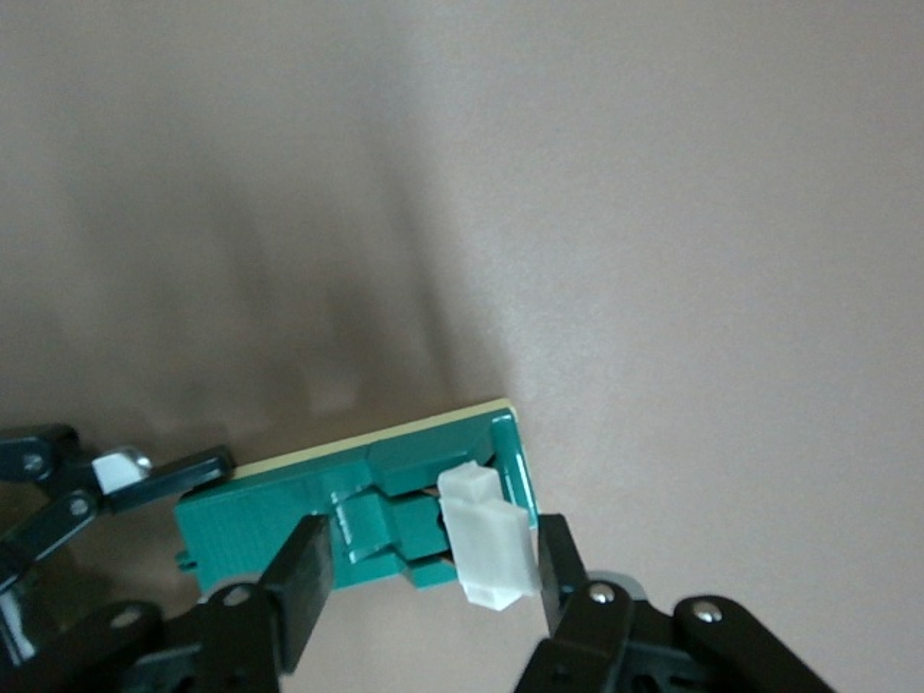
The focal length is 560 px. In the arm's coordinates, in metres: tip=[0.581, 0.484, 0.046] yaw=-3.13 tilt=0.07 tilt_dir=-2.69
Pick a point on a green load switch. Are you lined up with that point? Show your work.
Green load switch: at (373, 482)
Spot straight below the gripper: (428, 540)
Gap right in the image ~ -0.018 m
Gap up in the image ~ 0.013 m
Image right, in the arm's axes = (cos(yaw), sin(yaw)) = (cos(-3.13), sin(-3.13)) = (-1.000, -0.012)
Image up, in the arm's axes = (-sin(yaw), cos(yaw)) = (0.012, -1.000)
Move = gap right * image right + gap up * image up = -0.018 * (-1.000, -0.012) + 0.013 * (0.012, -1.000) = (0.018, -0.013) m
New position = tip + move = (0.581, 0.484) + (0.018, -0.013) = (0.599, 0.471) m
Length of the move = sqrt(0.018**2 + (-0.013)**2) = 0.022 m
Lined up (within 0.02 m)? 0.022 >= 0.02, so no
